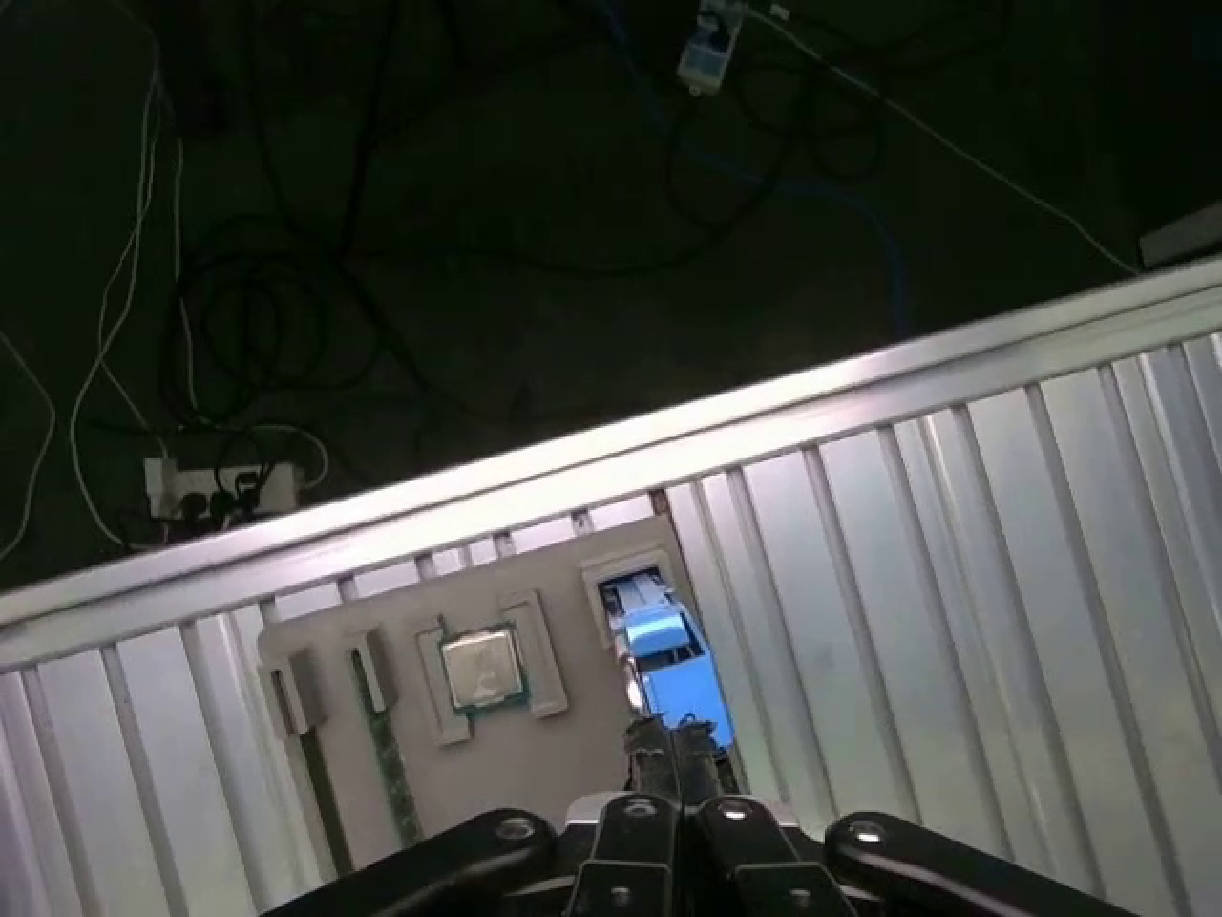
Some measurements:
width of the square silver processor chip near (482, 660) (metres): 0.033
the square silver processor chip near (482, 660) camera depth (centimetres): 34.8
